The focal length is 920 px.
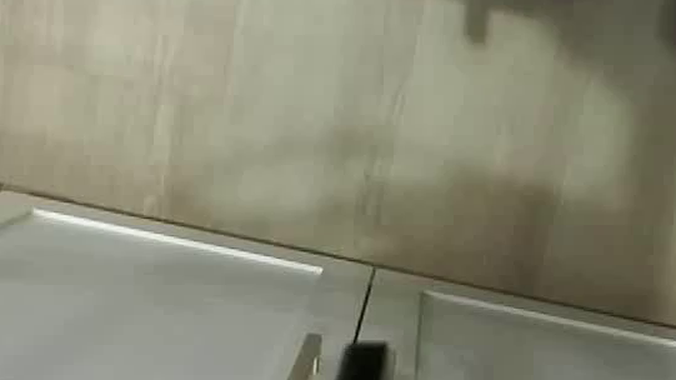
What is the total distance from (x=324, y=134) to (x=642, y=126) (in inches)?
15.67

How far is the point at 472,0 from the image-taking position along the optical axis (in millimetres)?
1129

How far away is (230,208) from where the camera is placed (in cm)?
119.8

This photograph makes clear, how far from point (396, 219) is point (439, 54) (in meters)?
0.212

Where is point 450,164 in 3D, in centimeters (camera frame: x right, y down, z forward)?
(14.3, -3.2, 115.4)

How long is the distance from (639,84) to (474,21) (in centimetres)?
21.7

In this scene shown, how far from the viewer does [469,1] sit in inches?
44.51

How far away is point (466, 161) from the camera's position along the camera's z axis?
115.2cm

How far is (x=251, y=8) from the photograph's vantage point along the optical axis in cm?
116.5

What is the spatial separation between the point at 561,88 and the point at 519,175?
120 mm

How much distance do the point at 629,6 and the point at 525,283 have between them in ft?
1.195

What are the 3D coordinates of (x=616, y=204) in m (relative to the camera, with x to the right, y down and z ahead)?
(0.352, 0.017, 1.130)

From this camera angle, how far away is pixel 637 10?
1.104 metres

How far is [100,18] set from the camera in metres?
1.189

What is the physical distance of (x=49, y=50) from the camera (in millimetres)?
1202

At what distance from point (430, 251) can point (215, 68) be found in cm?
35.0

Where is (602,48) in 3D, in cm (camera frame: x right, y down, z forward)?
(32.5, -17.5, 111.4)

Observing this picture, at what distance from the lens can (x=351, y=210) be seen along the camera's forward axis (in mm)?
1178
